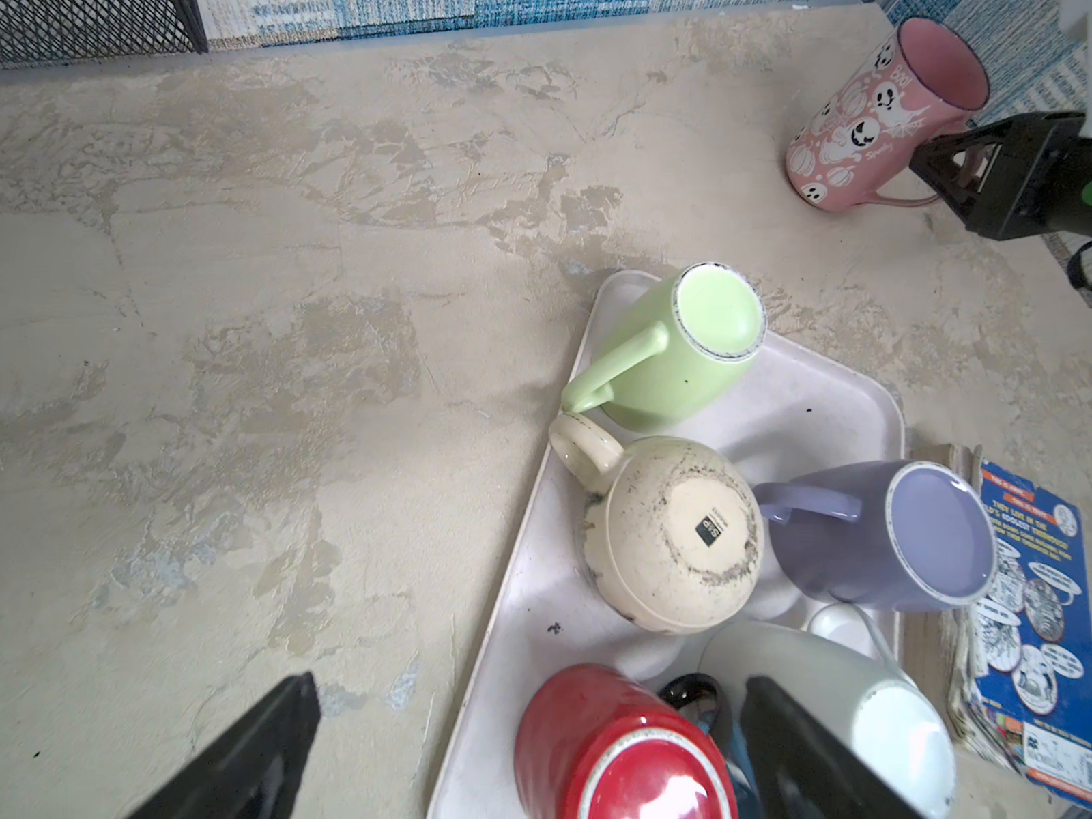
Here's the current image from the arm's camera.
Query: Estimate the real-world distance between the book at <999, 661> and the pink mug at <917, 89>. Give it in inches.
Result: about 14.9 inches
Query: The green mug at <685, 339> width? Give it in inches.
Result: about 2.8 inches
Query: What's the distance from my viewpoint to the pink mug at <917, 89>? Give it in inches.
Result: about 13.3 inches
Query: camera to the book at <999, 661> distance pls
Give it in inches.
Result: about 12.0 inches
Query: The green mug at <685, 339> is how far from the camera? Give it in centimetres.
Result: about 24.4 centimetres
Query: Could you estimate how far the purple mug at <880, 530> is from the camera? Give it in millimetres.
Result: about 255 millimetres
